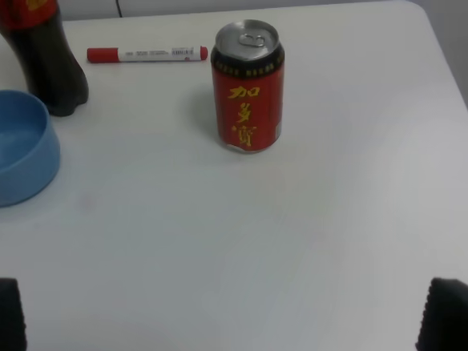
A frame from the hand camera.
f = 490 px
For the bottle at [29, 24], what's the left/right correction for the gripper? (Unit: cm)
Left: 16.0 centimeters

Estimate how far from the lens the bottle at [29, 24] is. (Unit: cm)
45.0 centimeters

